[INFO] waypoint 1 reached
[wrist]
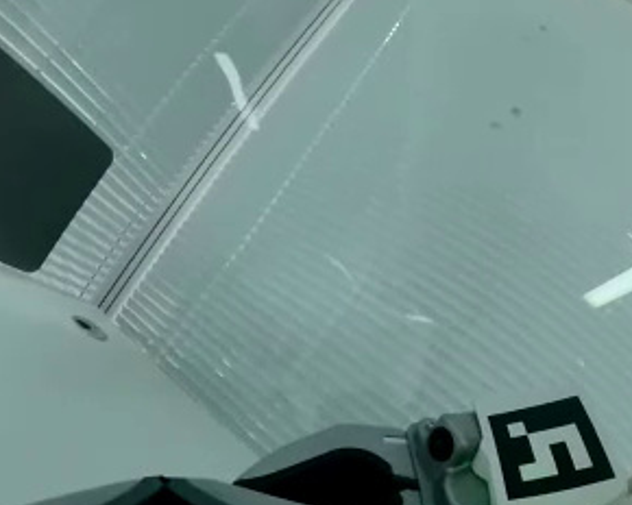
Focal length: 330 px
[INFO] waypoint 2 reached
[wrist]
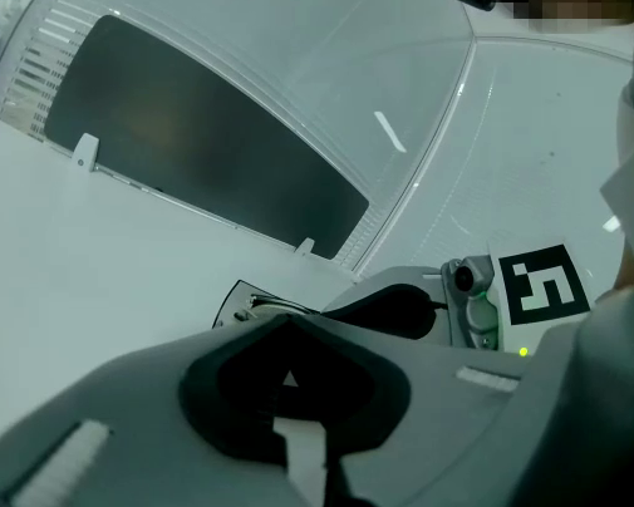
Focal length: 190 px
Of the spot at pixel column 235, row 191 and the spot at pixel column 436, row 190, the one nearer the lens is the spot at pixel column 235, row 191.
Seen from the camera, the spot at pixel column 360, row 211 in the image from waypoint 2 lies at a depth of 705 millimetres.
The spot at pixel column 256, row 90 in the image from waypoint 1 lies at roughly 735 millimetres from the camera.
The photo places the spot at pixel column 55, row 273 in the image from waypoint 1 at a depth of 455 millimetres.
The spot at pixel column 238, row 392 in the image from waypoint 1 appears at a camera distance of 553 millimetres.
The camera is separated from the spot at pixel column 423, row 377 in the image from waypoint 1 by 574 millimetres.
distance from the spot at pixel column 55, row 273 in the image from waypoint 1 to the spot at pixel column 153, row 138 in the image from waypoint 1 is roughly 310 millimetres
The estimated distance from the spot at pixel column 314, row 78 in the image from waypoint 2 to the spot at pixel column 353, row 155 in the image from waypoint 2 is 267 millimetres.
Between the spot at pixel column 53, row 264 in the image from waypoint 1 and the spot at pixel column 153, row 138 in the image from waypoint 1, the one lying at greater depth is the spot at pixel column 153, row 138 in the image from waypoint 1.
